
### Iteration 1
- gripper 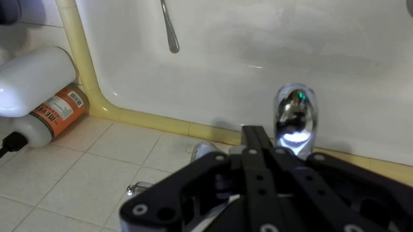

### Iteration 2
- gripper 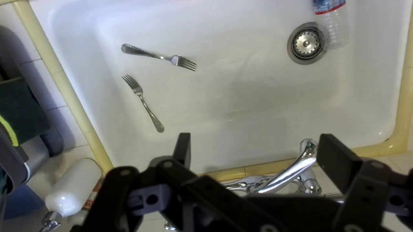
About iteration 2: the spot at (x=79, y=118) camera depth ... 567 mm
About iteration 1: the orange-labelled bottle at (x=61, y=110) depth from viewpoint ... 425 mm
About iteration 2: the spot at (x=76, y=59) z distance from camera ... 552 mm
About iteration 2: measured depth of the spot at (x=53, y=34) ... 494 mm
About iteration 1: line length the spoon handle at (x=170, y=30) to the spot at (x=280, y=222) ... 520 mm
